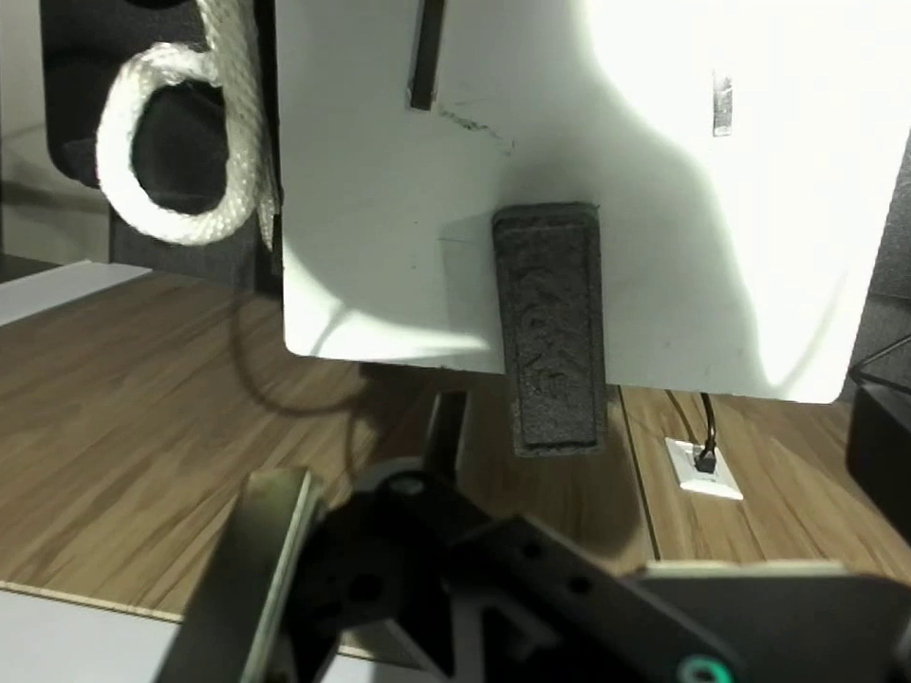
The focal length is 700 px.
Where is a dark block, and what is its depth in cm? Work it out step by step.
Location: (553, 333)
Edge pixels: (544, 203), (558, 455)
Span in pixels = √((558 - 544)² + (455 - 203)²) = 252 px
Real span ≈ 12.7 cm
Distance from the camera = focal length · real span / span in pixels = 700 · 12.7 / 252 = 35.3 cm
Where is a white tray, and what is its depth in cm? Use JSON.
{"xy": [380, 189], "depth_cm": 34.7}
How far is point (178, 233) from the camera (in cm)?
39.3
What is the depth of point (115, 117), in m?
0.383
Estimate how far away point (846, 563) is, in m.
0.816
